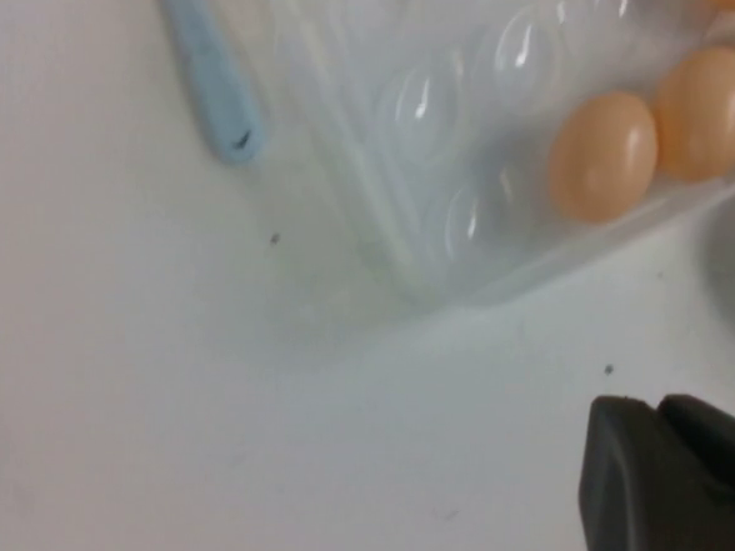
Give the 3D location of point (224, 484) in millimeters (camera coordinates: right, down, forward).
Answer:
(-66, 96, 350)

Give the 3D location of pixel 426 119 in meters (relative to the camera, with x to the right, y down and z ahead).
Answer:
(0.027, -0.072, 0.352)

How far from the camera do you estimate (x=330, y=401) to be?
13.80 inches

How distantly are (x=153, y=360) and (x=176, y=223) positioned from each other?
0.07m

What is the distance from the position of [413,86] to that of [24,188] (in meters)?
0.19

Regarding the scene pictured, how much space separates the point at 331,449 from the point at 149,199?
0.14 metres

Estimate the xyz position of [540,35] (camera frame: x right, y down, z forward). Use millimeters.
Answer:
(79, -109, 350)

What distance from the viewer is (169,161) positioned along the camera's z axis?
0.36 meters

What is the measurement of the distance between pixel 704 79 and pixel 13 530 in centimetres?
36.1

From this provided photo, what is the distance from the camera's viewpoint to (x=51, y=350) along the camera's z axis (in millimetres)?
355

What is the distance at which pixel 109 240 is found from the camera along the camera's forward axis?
1.169 feet

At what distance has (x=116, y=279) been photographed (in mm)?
355

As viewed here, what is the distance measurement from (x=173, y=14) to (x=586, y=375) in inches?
10.01

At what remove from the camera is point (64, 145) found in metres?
0.36

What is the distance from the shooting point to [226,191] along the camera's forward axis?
0.36 m

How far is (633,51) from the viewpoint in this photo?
34.8cm

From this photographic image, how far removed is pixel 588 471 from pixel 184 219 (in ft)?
0.90

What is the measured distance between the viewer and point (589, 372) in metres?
0.35
